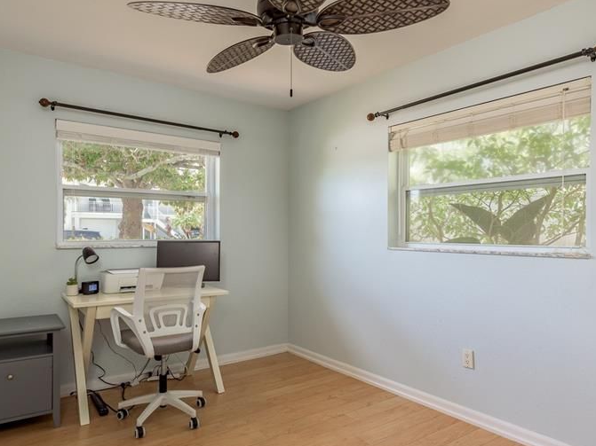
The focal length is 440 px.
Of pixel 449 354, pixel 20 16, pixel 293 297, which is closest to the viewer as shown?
pixel 20 16

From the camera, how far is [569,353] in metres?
2.33

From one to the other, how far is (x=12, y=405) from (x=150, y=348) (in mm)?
825

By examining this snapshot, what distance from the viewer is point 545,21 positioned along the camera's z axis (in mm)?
2461

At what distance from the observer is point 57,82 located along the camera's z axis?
10.0 ft

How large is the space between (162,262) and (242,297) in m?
0.93

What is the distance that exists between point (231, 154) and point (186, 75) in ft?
2.70

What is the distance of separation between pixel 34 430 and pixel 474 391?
8.78 feet

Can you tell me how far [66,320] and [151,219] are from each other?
0.99m

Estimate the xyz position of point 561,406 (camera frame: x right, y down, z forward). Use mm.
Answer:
(1388, 971, 2348)

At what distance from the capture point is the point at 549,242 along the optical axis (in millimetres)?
2529

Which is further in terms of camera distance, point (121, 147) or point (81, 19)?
point (121, 147)

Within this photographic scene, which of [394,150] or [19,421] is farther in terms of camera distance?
[394,150]

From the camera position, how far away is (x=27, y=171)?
2.94 metres

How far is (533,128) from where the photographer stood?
259cm

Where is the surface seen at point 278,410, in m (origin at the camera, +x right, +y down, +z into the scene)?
(-0.13, 1.25, 2.89)

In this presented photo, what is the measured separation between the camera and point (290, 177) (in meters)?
4.31

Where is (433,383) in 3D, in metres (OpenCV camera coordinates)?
(0.91, 1.09, 2.97)

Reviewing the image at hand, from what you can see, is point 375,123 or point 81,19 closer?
point 81,19

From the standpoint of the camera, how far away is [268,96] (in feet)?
12.7

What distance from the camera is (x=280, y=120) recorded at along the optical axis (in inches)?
169

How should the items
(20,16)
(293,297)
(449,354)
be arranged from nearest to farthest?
1. (20,16)
2. (449,354)
3. (293,297)

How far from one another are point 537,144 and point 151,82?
2.80 meters
